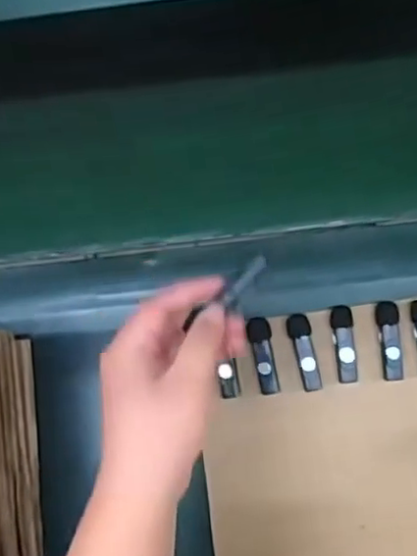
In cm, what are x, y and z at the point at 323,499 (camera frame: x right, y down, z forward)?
(9.6, 18.5, 53.8)

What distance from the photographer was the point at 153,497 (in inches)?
13.56

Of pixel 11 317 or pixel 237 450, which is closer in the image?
pixel 237 450

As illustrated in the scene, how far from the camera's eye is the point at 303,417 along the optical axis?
21.46 inches

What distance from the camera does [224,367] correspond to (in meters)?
0.547

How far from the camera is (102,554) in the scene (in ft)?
1.097

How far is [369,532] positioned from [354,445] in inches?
2.83

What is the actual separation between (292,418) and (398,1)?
1.700 ft

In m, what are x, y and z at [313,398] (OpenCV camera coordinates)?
(0.088, 0.101, 0.545)

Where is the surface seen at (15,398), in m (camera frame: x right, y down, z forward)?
(-0.157, 0.099, 0.543)

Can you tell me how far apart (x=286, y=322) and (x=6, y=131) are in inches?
25.76

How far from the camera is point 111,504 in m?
0.342

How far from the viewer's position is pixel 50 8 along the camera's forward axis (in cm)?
86.7

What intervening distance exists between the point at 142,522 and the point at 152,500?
1.2 centimetres

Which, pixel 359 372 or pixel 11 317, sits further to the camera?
pixel 11 317

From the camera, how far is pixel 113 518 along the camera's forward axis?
339mm

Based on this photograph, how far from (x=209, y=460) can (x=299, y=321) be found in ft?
0.456

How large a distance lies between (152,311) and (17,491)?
0.237 meters

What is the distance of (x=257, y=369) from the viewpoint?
545 millimetres

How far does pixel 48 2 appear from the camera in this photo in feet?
2.832

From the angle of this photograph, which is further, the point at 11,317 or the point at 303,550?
the point at 11,317
